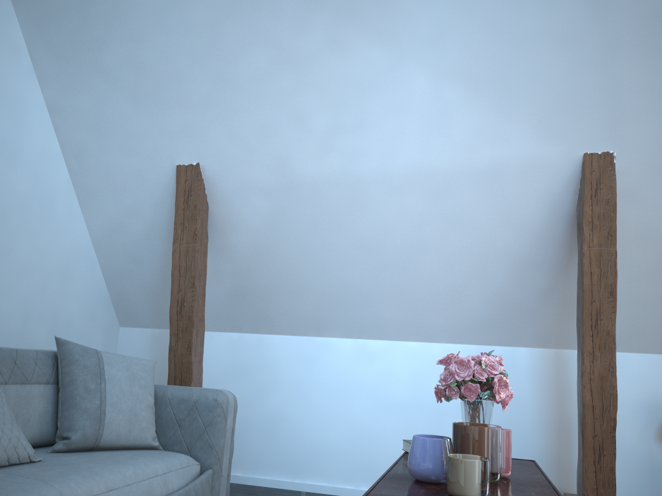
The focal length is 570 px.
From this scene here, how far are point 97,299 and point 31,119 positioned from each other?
1239 millimetres

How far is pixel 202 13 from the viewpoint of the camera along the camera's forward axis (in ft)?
9.58

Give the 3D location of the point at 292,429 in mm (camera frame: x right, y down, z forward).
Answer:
(-245, 1161, 3656)

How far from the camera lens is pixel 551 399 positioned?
3341mm

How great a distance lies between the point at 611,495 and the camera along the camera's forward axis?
2709 millimetres

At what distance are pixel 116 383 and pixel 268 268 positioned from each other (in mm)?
1258

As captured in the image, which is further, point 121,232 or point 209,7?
point 121,232

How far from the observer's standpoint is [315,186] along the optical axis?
10.6ft

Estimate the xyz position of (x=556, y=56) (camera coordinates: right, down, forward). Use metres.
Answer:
(1.04, -0.89, 2.65)

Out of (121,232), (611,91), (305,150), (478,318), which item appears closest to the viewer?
(611,91)

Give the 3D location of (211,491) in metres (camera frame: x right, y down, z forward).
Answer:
(-0.56, 1.14, 2.68)

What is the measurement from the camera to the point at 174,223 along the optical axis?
3351 millimetres

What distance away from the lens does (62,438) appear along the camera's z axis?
2371mm

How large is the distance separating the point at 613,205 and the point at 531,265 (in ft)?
1.86

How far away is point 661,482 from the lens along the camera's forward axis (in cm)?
312

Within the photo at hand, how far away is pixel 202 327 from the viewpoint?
339 centimetres

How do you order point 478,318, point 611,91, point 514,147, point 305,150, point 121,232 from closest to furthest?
point 611,91
point 514,147
point 305,150
point 478,318
point 121,232

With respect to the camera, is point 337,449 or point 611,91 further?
point 337,449

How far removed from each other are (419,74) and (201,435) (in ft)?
6.69

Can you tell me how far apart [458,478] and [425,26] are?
215 cm

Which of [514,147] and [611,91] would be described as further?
[514,147]

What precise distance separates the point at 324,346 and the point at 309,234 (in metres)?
0.80

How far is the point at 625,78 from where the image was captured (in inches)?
104
